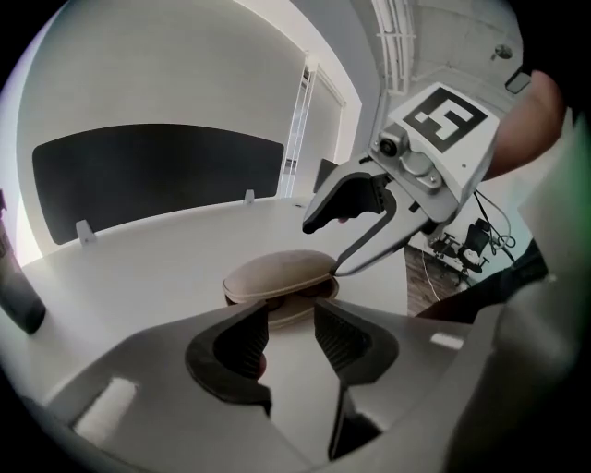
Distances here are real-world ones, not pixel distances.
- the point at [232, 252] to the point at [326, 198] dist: 21.9 centimeters
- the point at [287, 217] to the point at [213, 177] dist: 28.0 centimeters
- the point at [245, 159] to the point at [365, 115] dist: 191.0 centimeters
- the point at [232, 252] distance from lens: 27.4 centimeters
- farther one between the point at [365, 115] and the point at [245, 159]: the point at [365, 115]
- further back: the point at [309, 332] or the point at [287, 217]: the point at [287, 217]
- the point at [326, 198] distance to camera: 14.9 centimeters
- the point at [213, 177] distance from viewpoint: 38.9 centimeters
